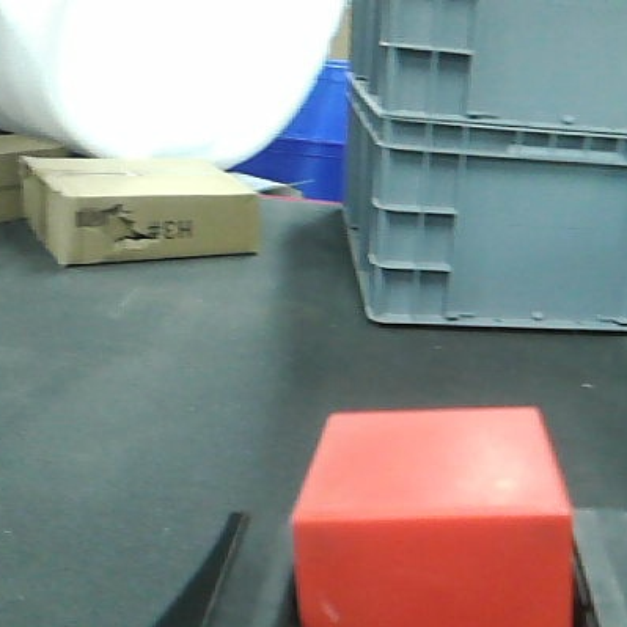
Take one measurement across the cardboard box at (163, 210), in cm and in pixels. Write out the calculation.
Physical size: about 31.7 cm
Edge pixels: (24, 210), (258, 210)
Apparent size = 258 - 24 = 234 px
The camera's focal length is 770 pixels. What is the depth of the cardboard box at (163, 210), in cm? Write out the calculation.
Depth = focal length * physical size / apparent size = 770 * 31.7 / 234 = 104.3 cm
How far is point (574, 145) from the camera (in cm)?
81.4
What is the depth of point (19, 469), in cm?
55.4
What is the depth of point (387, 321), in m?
0.86
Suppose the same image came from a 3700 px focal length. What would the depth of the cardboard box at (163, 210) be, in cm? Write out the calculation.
Depth = focal length * physical size / apparent size = 3700 * 31.7 / 234 = 501.2 cm
